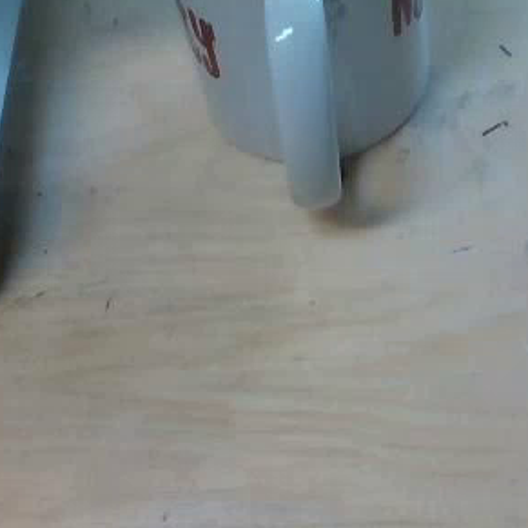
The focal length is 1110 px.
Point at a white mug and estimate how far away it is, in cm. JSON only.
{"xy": [291, 29], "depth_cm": 30.3}
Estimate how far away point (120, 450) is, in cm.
33.0
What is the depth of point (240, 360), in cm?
34.1
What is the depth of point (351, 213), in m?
0.365
